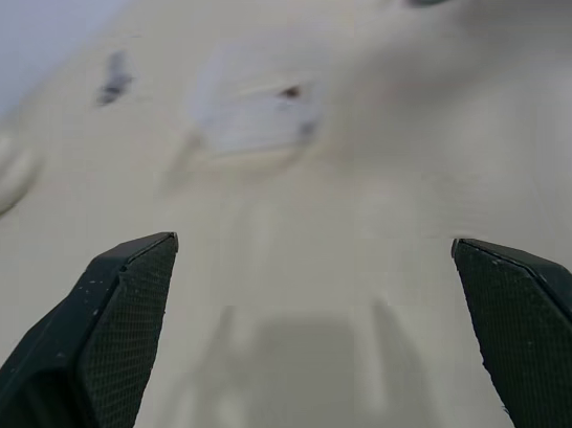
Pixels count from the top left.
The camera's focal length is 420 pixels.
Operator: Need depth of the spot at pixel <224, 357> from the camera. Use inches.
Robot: Its depth is about 9.0 inches.
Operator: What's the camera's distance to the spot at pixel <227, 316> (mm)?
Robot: It's 246 millimetres away.
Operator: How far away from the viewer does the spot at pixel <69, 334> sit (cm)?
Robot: Roughly 6.1 centimetres.
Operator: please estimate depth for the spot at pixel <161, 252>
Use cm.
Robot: Maybe 9.5 centimetres.
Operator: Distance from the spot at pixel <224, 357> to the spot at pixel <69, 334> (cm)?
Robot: Approximately 17.9 centimetres.
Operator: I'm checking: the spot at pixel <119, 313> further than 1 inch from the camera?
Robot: yes
